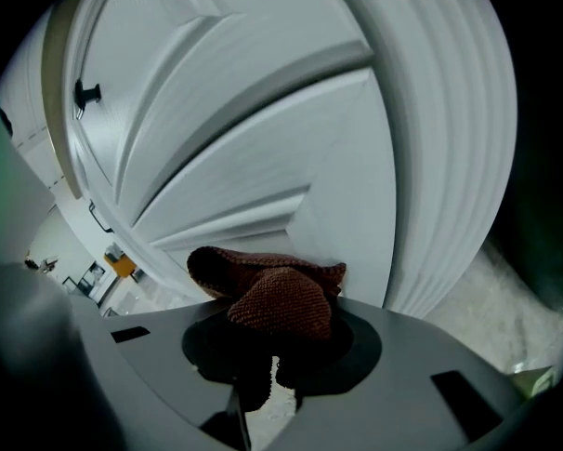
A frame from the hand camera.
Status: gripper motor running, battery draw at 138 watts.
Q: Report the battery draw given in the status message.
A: The battery draw is 138 watts.
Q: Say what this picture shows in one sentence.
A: A gripper holds a bunched reddish-brown cloth in front of a white panelled surface with a dark knob.
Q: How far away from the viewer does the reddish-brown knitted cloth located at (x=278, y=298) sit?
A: Roughly 6.5 centimeters.
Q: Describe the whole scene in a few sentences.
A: A wide-angle view from a gripper shows a reddish-brown cloth bunched up between its jaws, in front of a white panelled door or cabinet front with a dark knob. A pale floor shows at the lower right, and part of a bright room with an orange-brown object is visible at the left.
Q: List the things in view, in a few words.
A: Brown cloth, gripper, white panelled surface, dark knob, floor
